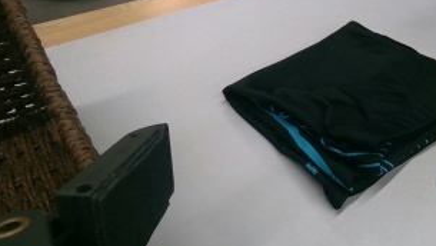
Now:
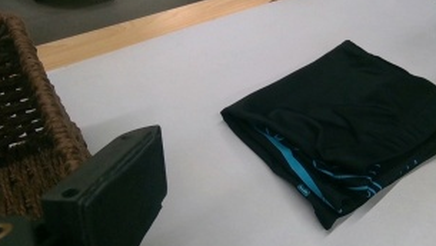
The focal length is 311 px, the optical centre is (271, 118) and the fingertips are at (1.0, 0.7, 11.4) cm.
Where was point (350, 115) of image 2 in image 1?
[358, 93]
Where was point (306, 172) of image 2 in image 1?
[314, 149]
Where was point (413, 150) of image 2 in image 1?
[425, 128]
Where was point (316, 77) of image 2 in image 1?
[322, 57]
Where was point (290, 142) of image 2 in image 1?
[296, 120]
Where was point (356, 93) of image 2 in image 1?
[364, 72]
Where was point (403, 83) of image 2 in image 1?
[412, 62]
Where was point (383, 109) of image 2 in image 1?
[392, 88]
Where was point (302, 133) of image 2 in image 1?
[309, 110]
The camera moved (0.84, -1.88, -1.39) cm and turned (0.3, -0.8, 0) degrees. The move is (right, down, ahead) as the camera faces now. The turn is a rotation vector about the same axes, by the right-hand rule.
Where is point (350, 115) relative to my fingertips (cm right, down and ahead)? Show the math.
Match in image 1: (358, 93)
Lens distortion: small
Without the rotation = (358, 93) rotated by (-0.3, 0.8, 0) degrees = (363, 95)
Disparity in y = 95 - 115 = -20 px
Pixels from centre = 95 - 118 = -23 px
Depth = (focal length * move down - pixels from centre * move ahead) / disparity = (311 * (-1.88) - (-23) * (-1.39)) / (-20) = (-584.68 - 31.97) / (-20) = -616.65 / (-20) = 30.8 cm
Right of the camera = (x - centre x) * depth / focal length = (350 - 271) * 30.8 / 311 = 7.8 cm
Down from the camera = (y - centre y) * depth / focal length = (115 - 118) * 30.8 / 311 = -0.3 cm
From the fingertips = (right, down, depth) - fingertips = (7.8, -0.3, 30.8) - (1.0, 0.7, 11.4) = (6.8, -1.0, 19.4) cm
Between the fingers? no
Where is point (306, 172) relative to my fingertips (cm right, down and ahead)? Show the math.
Match in image 1: (314, 149)
Lens distortion: small
Without the rotation = (314, 149) rotated by (-0.3, 0.8, 0) degrees = (318, 151)
Disparity in y = 151 - 172 = -21 px
Pixels from centre = 151 - 118 = 33 px
Depth = (focal length * move down - pixels from centre * move ahead) / disparity = (311 * (-1.88) - 33 * (-1.39)) / (-21) = (-584.68 - (-45.87)) / (-21) = -538.81 / (-21) = 25.7 cm
Right of the camera = (x - centre x) * depth / focal length = (306 - 271) * 25.7 / 311 = 2.9 cm
Down from the camera = (y - centre y) * depth / focal length = (172 - 118) * 25.7 / 311 = 4.5 cm
From the fingertips = (right, down, depth) - fingertips = (2.9, 4.5, 25.7) - (1.0, 0.7, 11.4) = (1.9, 3.8, 14.3) cm
Between the fingers? no
